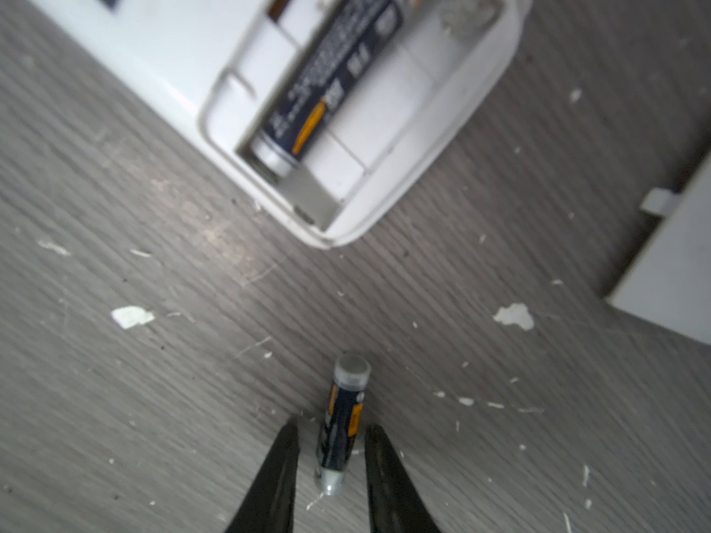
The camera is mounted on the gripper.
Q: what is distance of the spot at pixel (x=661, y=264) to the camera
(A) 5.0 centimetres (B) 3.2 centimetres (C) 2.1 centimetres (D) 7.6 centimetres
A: (D) 7.6 centimetres
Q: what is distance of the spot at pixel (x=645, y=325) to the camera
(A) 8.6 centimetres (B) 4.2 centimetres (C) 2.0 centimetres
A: (A) 8.6 centimetres
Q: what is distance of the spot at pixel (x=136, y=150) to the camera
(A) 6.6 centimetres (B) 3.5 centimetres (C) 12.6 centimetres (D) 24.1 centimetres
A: (A) 6.6 centimetres
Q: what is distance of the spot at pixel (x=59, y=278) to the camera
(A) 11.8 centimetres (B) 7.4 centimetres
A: (B) 7.4 centimetres
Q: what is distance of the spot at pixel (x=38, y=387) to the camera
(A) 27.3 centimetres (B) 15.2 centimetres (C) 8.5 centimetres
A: (C) 8.5 centimetres
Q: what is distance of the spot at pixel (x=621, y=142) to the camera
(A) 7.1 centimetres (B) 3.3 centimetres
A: (A) 7.1 centimetres
